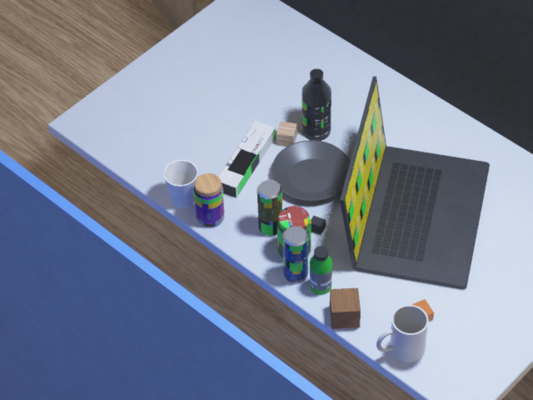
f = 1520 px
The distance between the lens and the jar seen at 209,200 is 3.25 meters.
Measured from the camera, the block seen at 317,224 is 3.29 meters away.
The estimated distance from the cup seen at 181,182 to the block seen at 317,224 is 0.33 meters.
